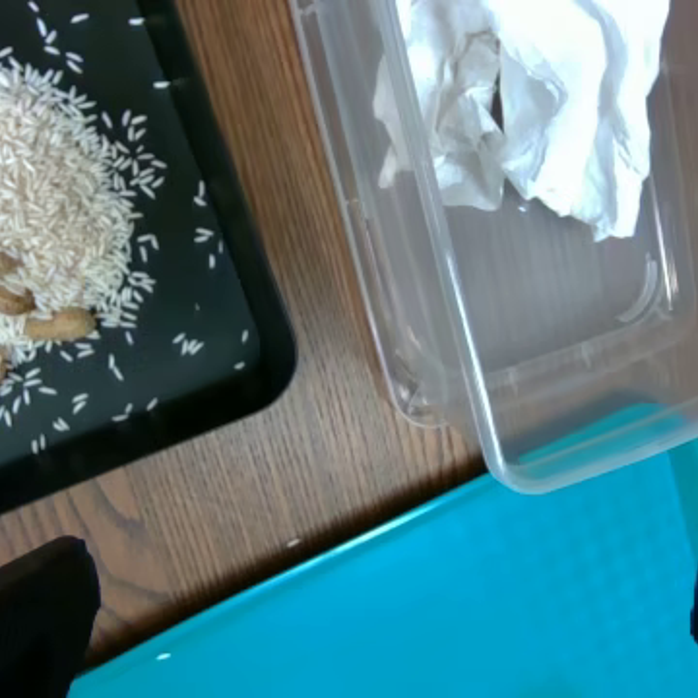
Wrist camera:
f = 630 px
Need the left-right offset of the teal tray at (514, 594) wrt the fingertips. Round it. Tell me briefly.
7 centimetres to the right, roughly.

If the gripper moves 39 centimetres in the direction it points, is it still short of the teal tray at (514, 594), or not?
no

